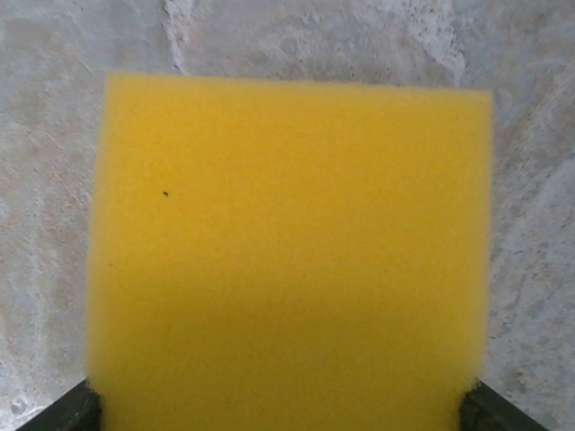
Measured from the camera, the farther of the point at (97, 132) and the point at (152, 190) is the point at (97, 132).
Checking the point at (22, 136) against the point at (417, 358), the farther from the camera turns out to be the point at (22, 136).
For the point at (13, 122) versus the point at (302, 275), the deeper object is the point at (13, 122).
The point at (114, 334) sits 6.9 cm from the camera.
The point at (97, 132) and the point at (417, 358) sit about 9.8 cm from each other.
